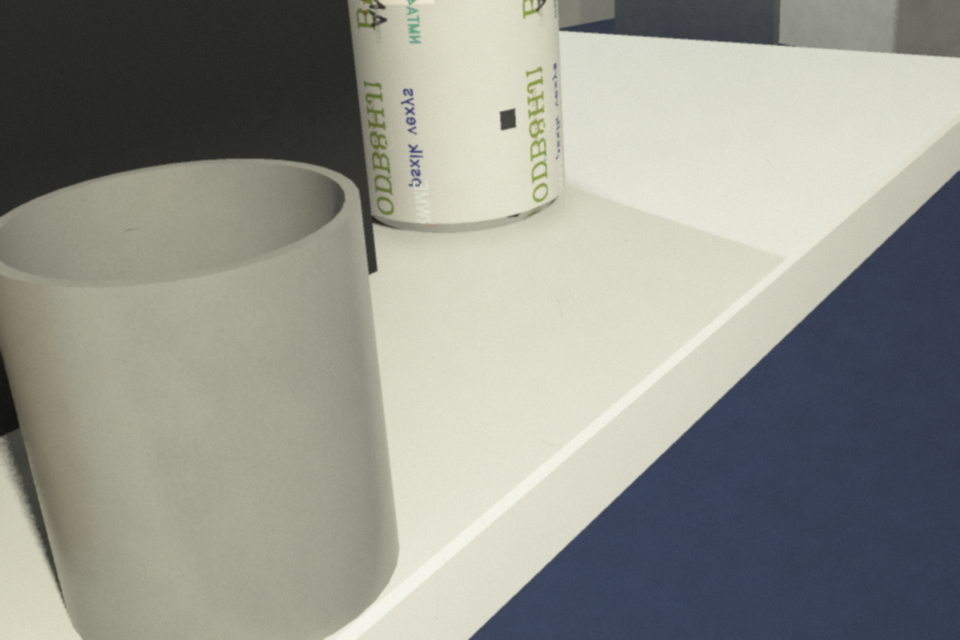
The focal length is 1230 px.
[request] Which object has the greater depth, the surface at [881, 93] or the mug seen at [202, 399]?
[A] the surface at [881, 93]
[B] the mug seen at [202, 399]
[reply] [A]
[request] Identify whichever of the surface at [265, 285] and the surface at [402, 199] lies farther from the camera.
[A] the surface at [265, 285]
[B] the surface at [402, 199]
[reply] [B]
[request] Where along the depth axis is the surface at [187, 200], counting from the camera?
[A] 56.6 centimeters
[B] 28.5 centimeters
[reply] [B]
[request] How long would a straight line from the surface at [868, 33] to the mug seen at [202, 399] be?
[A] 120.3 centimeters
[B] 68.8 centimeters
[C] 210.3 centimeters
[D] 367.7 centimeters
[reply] [D]
